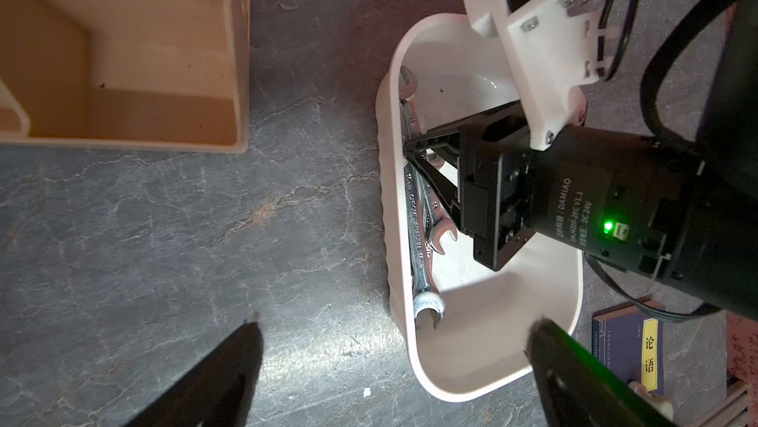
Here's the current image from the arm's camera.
Q: To point the jaws dead-on at the dark blue book, how much should they move horizontally and vertically in the gripper frame (mm)? Answer in a sentence.
A: The move is 299mm right and 245mm down.
Q: To point the jaws dead-on at the white storage box at x=467, y=357, how much should they move horizontally and vertically in the gripper frame (mm)? Answer in a sentence.
A: The move is 56mm right and 132mm down.
Q: Would the white storage box at x=467, y=357 remain out ahead of the end effector after it moves 38mm forward? Answer yes or no.
A: yes
